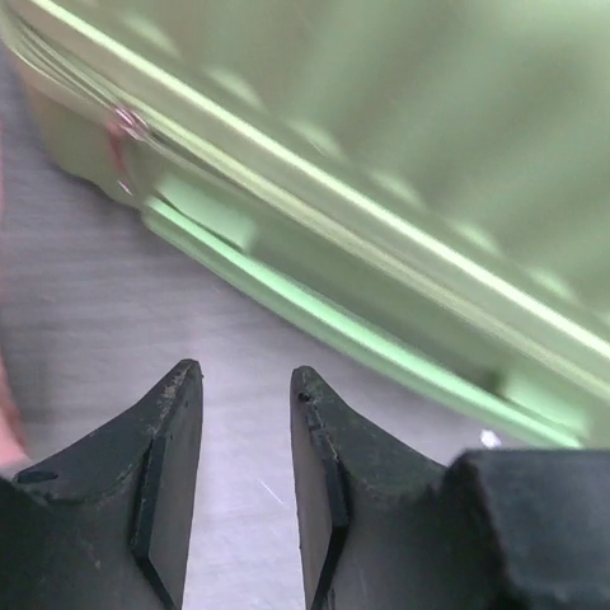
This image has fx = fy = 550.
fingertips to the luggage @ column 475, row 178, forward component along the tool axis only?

4.7 cm

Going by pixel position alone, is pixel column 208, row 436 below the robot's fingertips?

yes

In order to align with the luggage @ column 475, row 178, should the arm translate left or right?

right

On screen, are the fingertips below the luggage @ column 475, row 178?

yes

